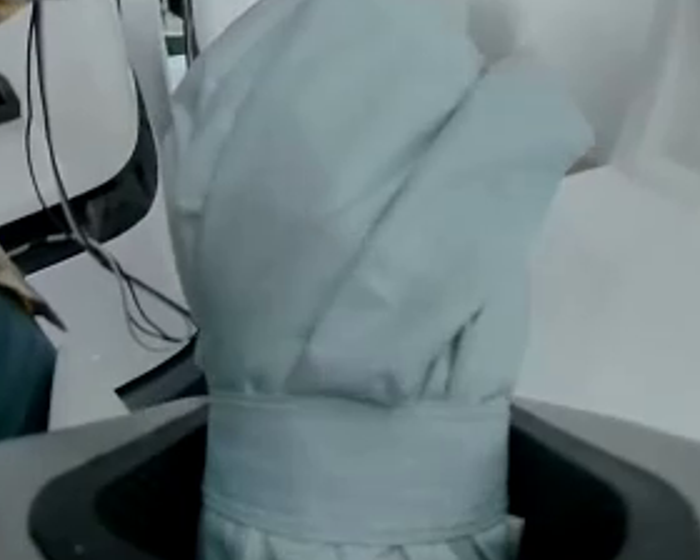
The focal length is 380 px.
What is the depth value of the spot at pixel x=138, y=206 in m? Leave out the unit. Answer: 0.578
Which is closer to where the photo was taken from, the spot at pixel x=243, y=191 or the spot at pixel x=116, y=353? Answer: spot at pixel x=243, y=191
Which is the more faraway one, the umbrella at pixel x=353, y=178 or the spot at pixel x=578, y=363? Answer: spot at pixel x=578, y=363
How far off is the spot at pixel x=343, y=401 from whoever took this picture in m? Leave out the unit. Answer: 0.075
